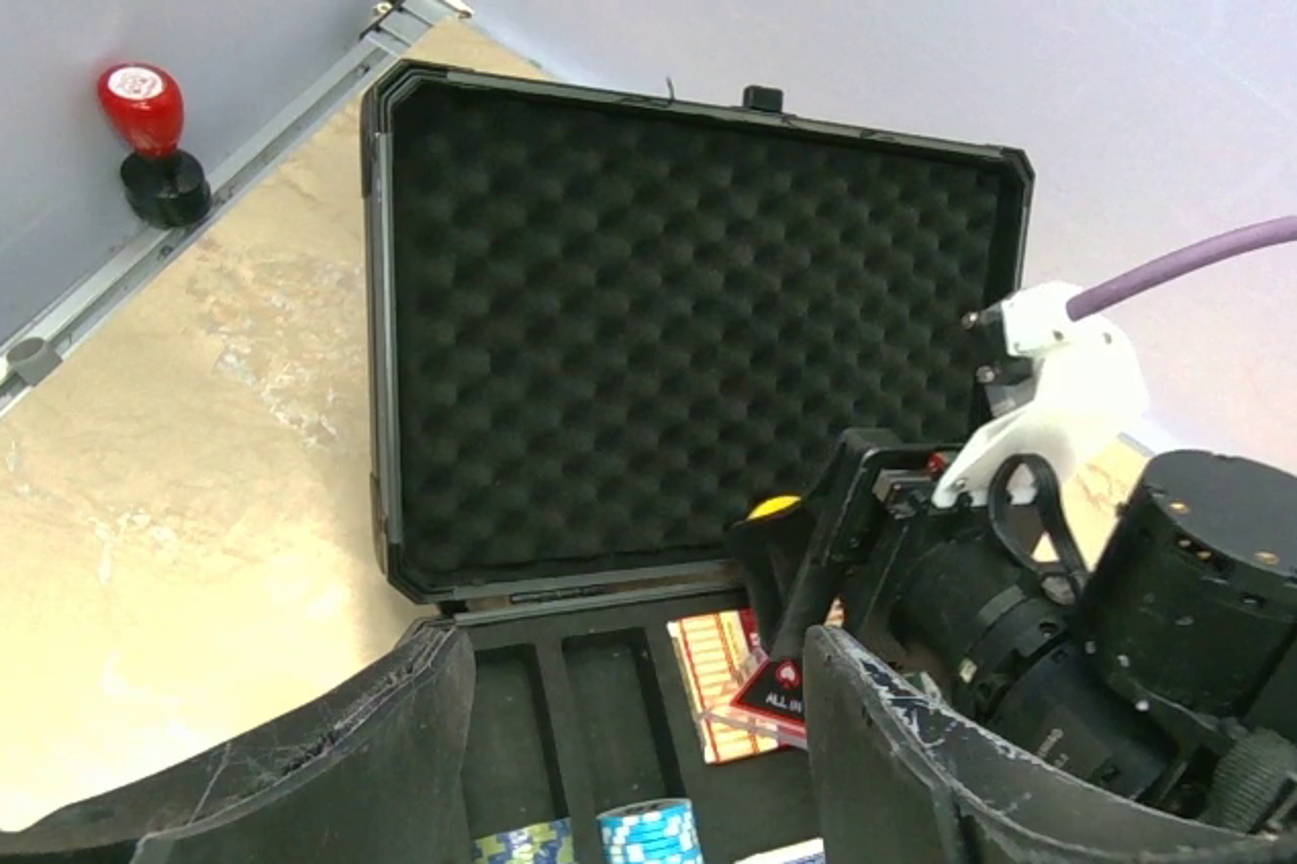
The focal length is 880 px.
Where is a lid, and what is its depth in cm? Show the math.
Location: (683, 276)
Edge pixels: (641, 576), (704, 106)
Size in the image = √((704 − 641)² + (576 − 106)²) = 474 px
Actual size ≈ 21.2 cm
Distance = focal length × actual size ÷ size in the image = 880 × 21.2 ÷ 474 = 39.4 cm
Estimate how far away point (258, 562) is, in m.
0.398
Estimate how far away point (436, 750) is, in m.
0.124
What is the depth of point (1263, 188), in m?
0.533
